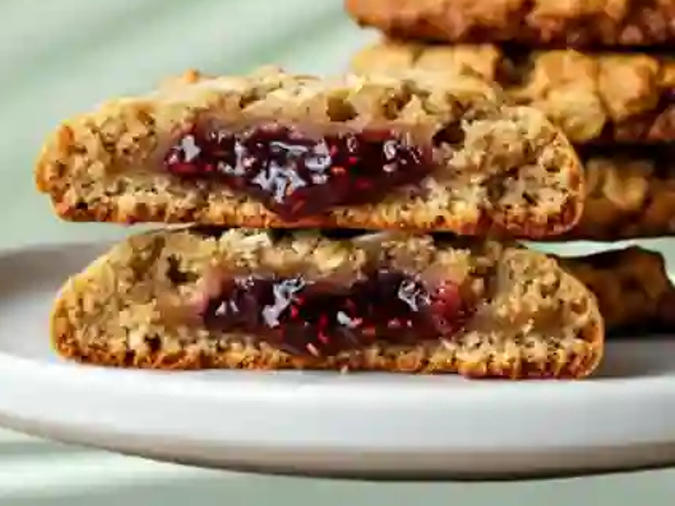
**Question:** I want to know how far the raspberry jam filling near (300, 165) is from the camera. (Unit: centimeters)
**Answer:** 40.3 centimeters

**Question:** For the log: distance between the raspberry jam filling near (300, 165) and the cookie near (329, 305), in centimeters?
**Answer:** 2.2 centimeters

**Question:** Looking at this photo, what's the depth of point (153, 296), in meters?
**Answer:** 0.409 meters

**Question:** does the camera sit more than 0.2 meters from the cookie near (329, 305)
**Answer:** yes

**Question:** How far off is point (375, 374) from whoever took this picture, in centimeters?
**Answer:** 40.0 centimeters

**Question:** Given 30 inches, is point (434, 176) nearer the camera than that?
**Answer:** yes

